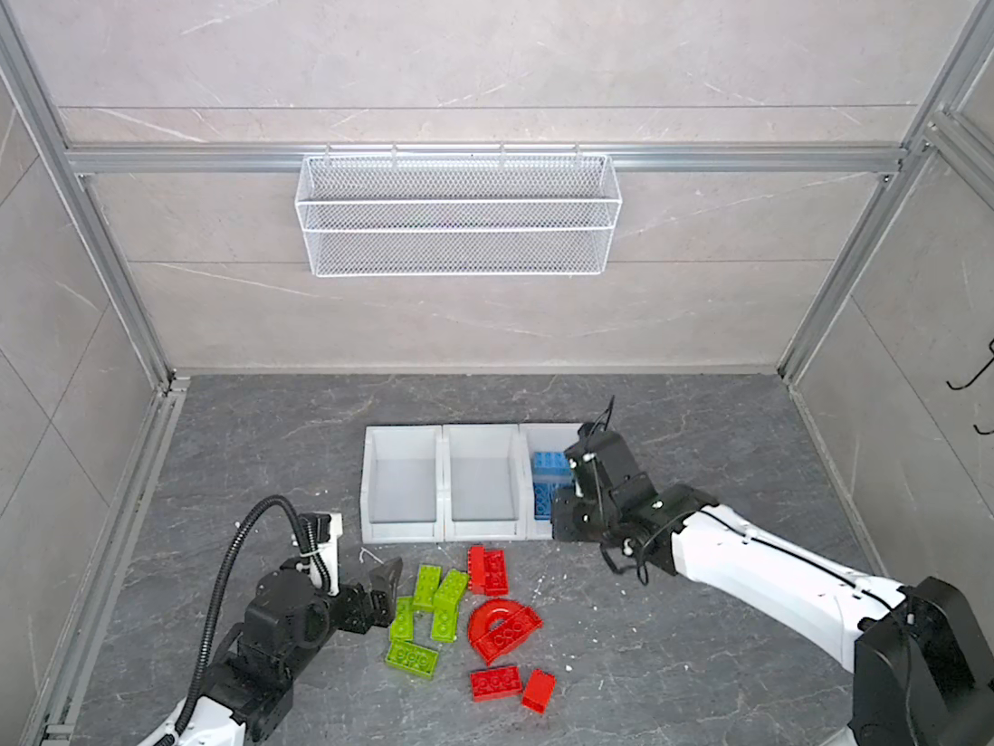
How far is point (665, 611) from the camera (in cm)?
93.4
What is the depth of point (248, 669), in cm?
65.6
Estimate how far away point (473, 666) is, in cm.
88.1
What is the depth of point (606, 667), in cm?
88.2
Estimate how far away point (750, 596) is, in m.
0.554
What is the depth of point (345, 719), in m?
0.841
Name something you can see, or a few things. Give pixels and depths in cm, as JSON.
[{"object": "red lego brick", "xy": [539, 692], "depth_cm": 86.3}, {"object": "red lego brick", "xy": [485, 683], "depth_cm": 85.4}, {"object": "red arch lego", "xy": [498, 627], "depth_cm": 89.4}]
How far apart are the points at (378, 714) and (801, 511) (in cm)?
72.1
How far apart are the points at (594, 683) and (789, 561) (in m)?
0.419
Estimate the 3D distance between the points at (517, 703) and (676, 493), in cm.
37.9
